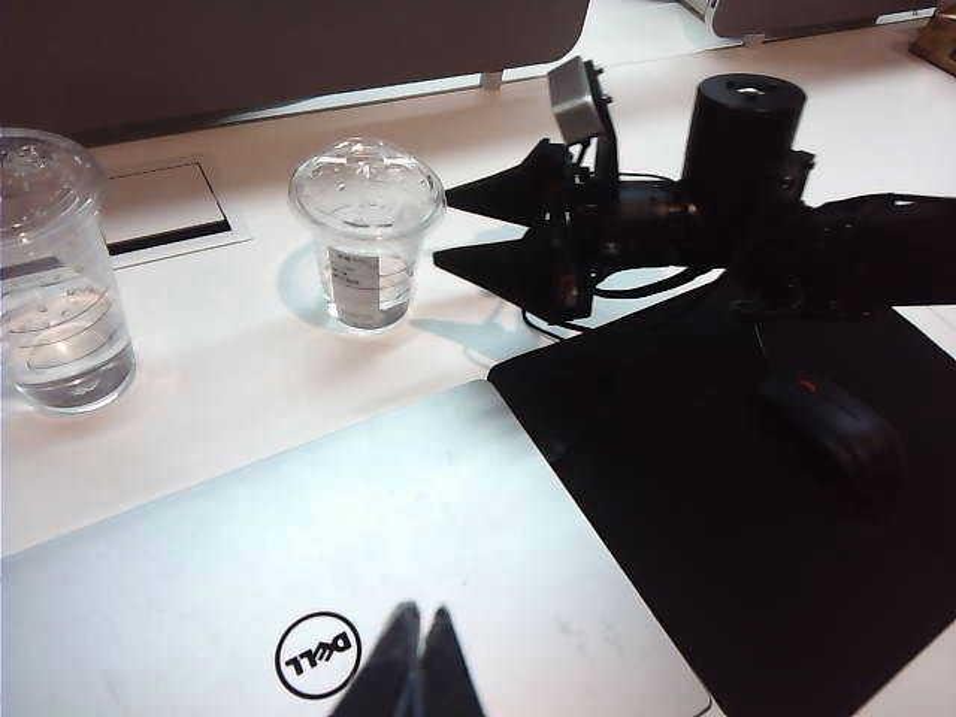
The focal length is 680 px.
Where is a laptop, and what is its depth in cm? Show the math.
Location: (247, 593)
Edge pixels: (30, 548), (605, 548)
Span in the image = 605 - 30 = 575 px
Actual span ≈ 30.2 cm
Depth = focal length × actual span / span in the image = 680 × 30.2 / 575 = 35.7 cm
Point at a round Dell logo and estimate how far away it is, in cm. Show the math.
Location: (320, 649)
Edge pixels: (275, 655), (360, 655)
Span in the image = 360 - 275 = 85 px
Actual span ≈ 4.0 cm
Depth = focal length × actual span / span in the image = 680 × 4.0 / 85 = 32.0 cm
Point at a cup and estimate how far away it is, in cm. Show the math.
Location: (67, 350)
Edge pixels: (67, 139), (67, 411)
Span in the image = 411 - 139 = 272 px
Actual span ≈ 15.9 cm
Depth = focal length × actual span / span in the image = 680 × 15.9 / 272 = 39.8 cm
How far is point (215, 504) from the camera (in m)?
0.372
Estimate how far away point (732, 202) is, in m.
0.414
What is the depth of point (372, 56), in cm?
63.8
